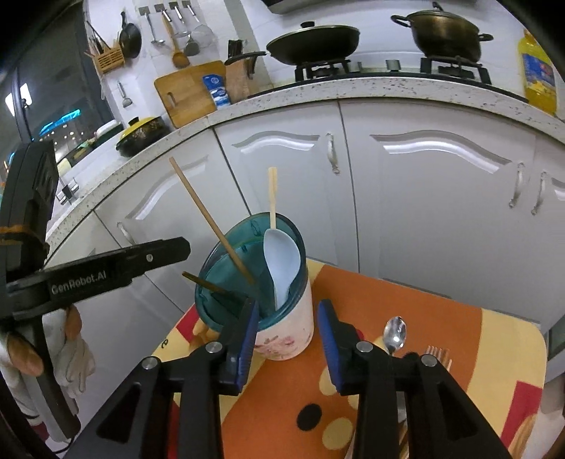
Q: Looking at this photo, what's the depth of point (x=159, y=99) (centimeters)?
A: 70.0cm from the camera.
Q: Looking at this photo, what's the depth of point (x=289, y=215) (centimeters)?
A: 76.4cm from the camera.
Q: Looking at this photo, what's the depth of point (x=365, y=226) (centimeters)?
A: 59.7cm from the camera.
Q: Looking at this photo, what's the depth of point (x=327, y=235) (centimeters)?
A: 72.3cm from the camera.
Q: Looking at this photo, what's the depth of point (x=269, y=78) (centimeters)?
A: 88.9cm from the camera.
